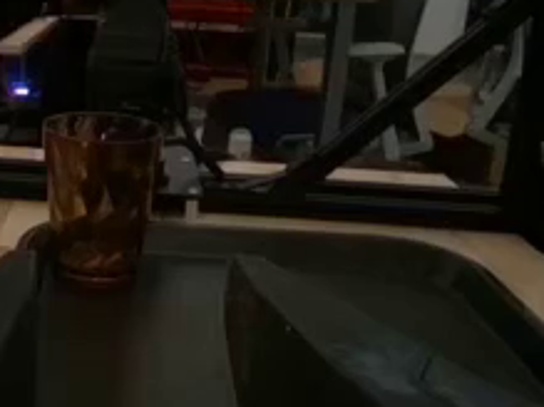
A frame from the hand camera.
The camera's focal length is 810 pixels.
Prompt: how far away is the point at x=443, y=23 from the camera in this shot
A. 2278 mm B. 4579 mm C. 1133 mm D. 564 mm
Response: B

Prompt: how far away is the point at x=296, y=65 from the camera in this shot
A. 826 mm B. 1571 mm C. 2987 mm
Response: C

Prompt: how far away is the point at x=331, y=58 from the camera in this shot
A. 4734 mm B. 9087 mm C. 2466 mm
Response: C

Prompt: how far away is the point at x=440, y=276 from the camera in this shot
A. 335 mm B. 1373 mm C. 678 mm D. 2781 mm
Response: C

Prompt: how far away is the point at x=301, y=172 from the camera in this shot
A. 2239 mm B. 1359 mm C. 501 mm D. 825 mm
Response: D

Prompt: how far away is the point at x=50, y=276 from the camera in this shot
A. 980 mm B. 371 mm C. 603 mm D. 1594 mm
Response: C

